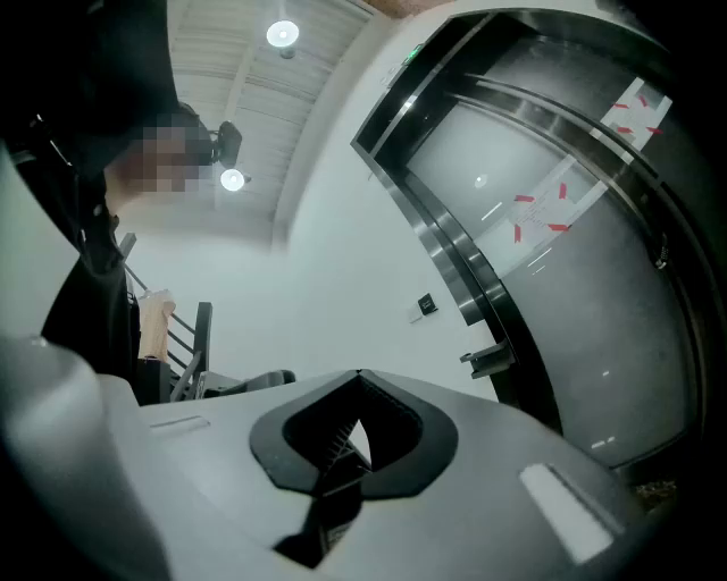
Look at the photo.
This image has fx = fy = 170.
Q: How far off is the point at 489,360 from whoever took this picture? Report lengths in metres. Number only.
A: 0.54
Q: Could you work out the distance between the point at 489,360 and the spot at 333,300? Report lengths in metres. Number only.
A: 1.50
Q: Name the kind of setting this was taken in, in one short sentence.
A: It is an indoor space with white walls, a glass door and a stair-like railing.
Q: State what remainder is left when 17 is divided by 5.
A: The remainder is 2.
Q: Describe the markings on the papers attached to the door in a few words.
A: Short red strips
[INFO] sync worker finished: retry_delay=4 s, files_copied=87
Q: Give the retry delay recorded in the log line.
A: 4 s
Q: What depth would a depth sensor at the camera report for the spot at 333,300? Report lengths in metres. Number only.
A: 1.80
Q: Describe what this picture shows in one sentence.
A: A wide-angle view over a pale gripper with a dark opening shows a person in dark clothing on the left, white walls with ceiling lights, and a dark-framed glass door on the right.
